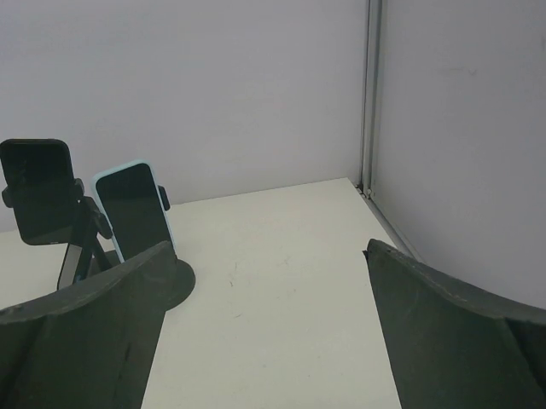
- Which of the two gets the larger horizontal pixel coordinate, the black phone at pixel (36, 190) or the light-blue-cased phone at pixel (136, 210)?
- the light-blue-cased phone
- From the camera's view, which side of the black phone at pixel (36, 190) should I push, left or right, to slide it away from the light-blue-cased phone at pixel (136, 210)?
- right
